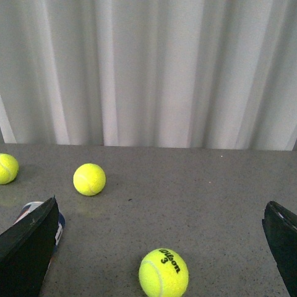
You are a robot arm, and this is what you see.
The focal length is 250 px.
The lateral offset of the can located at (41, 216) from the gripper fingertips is 4.1 cm left.
